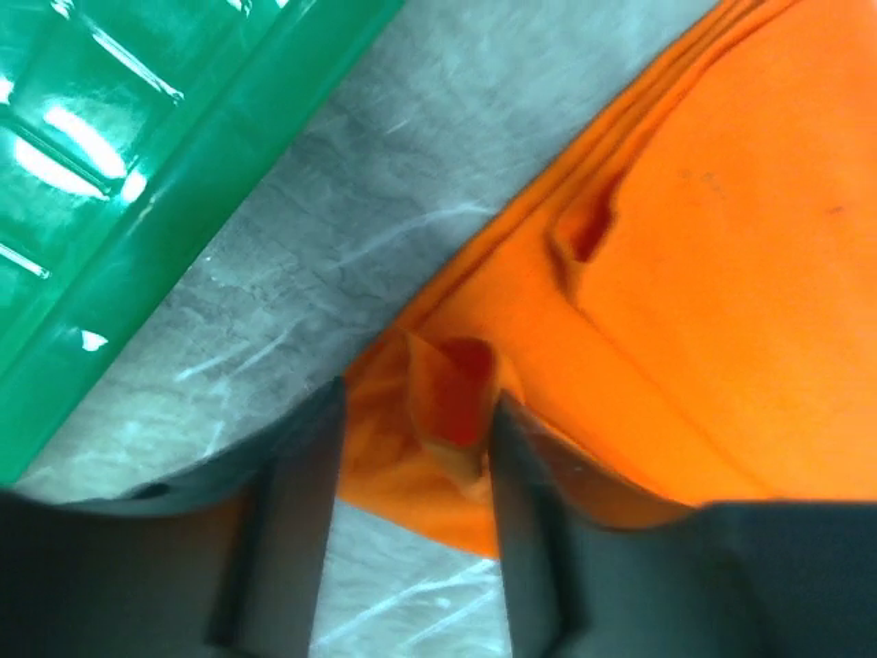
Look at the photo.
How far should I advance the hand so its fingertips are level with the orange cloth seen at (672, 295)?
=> 0.043 metres
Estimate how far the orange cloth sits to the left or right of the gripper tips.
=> right by 0.084 metres
